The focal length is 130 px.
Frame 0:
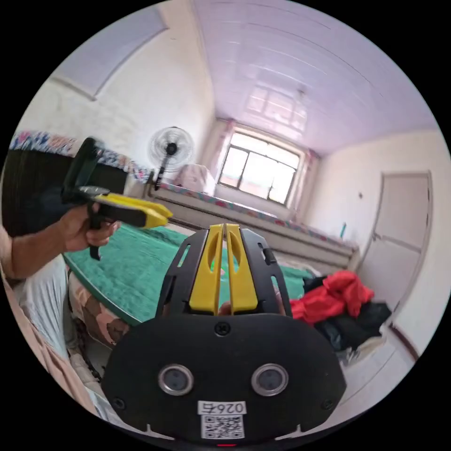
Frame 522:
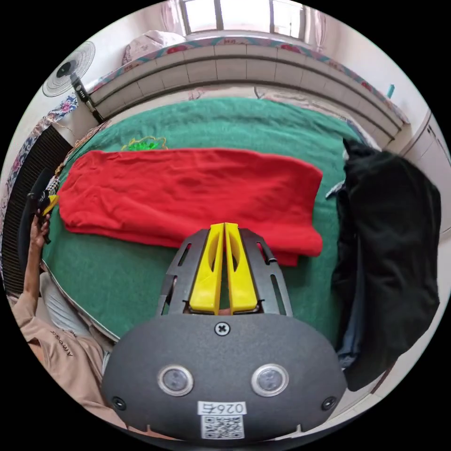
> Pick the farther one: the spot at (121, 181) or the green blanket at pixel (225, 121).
The green blanket at pixel (225, 121).
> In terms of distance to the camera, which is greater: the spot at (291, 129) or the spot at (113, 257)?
The spot at (291, 129).
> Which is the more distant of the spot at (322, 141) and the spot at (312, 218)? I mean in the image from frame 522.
The spot at (322, 141).
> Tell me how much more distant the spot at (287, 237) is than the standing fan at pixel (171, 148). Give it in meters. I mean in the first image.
0.73 metres.
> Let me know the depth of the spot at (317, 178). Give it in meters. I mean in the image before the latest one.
4.79 metres.
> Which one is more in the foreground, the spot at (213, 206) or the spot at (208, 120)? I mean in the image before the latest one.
The spot at (213, 206).
